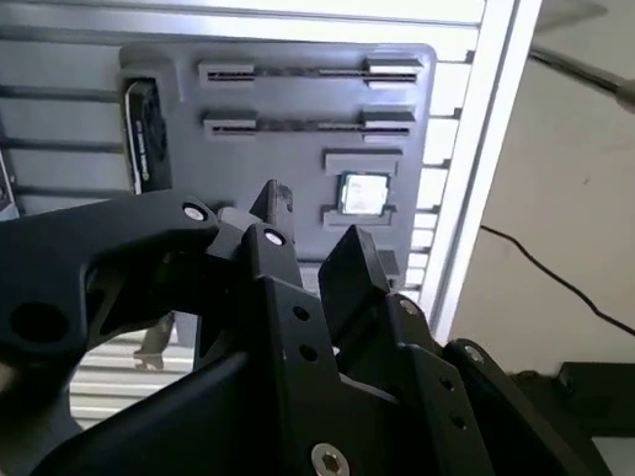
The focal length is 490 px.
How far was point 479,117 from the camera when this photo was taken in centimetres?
36.2

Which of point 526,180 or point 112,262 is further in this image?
point 526,180

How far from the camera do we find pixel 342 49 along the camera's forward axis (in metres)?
0.328

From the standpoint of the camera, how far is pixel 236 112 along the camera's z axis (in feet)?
1.116

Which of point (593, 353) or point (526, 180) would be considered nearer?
point (526, 180)

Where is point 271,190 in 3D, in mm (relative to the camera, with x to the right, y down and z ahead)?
(-13, -14, 141)

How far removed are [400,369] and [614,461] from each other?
189.3cm

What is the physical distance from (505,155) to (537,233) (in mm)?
259

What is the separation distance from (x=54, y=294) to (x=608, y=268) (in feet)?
5.250

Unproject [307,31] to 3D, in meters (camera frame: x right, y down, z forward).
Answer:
(-0.007, -0.138, 0.326)

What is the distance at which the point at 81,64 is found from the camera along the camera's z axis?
330mm

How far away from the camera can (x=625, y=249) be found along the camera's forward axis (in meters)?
1.382

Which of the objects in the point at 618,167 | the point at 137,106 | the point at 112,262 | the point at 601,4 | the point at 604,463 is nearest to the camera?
the point at 112,262

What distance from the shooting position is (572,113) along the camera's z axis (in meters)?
1.178

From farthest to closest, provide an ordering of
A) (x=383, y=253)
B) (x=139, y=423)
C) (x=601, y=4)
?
1. (x=601, y=4)
2. (x=383, y=253)
3. (x=139, y=423)

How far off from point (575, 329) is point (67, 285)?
169.5 centimetres

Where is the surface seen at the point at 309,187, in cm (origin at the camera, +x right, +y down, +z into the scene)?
(-0.6, -3.9, 37.5)

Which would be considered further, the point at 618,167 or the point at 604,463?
the point at 604,463

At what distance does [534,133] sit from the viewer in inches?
47.15

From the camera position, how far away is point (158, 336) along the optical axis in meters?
0.320

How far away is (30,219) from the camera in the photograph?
7.8 centimetres

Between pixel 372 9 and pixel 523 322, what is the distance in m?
1.384

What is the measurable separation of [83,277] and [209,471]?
35mm
